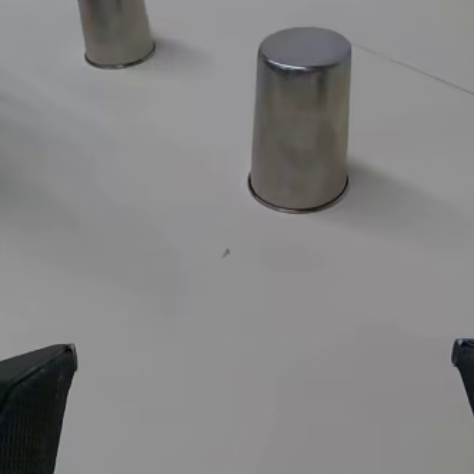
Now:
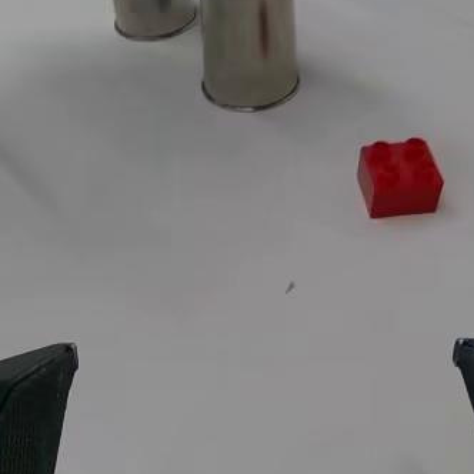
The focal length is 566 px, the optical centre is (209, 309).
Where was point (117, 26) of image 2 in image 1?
[87, 57]
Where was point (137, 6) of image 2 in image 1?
[104, 39]
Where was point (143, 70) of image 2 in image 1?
[109, 92]
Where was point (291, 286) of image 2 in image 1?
[229, 256]
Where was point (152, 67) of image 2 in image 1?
[116, 89]
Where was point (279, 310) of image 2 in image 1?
[218, 274]
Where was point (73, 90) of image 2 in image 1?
[48, 109]
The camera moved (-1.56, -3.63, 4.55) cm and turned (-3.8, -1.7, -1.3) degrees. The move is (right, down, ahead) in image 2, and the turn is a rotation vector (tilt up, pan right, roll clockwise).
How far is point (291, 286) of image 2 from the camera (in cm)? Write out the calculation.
Match in image 1: (229, 256)
Lens distortion: small
Without the rotation = (229, 256) rotated by (3.8, 1.7, 1.3) degrees = (248, 218)
Disparity in y = 218 - 286 = -68 px
Pixels from centre = 218 - 309 = -91 px
Depth = (focal length * move down - pixels from centre * move ahead) / disparity = (566 * (-3.63) - (-91) * 4.55) / (-68) = (-2054.58 - (-414.05)) / (-68) = -1640.53 / (-68) = 24.1 cm
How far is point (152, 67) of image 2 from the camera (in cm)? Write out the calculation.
Match in image 1: (116, 89)
Lens distortion: small
Without the rotation = (116, 89) rotated by (3.8, 1.7, 1.3) degrees = (136, 44)
Disparity in y = 44 - 67 = -23 px
Pixels from centre = 44 - 309 = -265 px
Depth = (focal length * move down - pixels from centre * move ahead) / disparity = (566 * (-3.63) - (-265) * 4.55) / (-23) = (-2054.58 - (-1205.75)) / (-23) = -848.83 / (-23) = 36.9 cm
